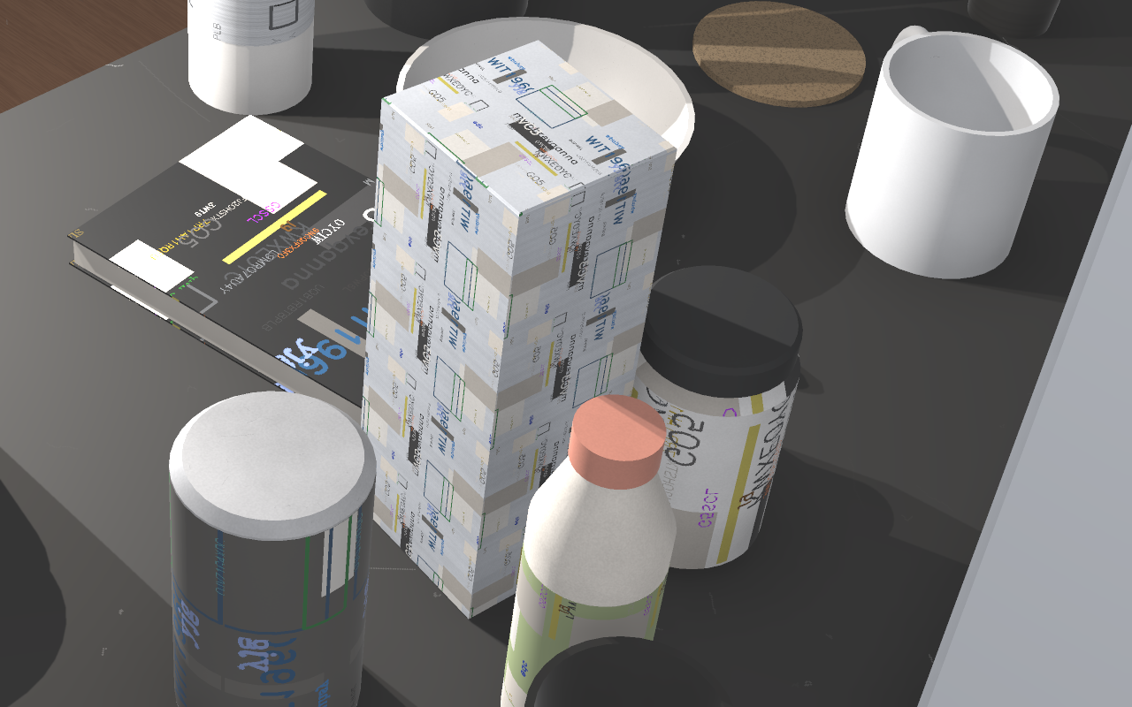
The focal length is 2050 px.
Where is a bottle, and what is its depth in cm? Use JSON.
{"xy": [592, 542], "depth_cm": 65.9}
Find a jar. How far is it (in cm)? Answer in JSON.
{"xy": [718, 402], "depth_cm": 74.1}
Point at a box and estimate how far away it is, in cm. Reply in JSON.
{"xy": [500, 300], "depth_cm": 66.9}
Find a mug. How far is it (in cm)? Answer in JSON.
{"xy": [943, 171], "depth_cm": 91.7}
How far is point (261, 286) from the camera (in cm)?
87.4
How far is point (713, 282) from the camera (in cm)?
76.5
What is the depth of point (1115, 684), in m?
0.631
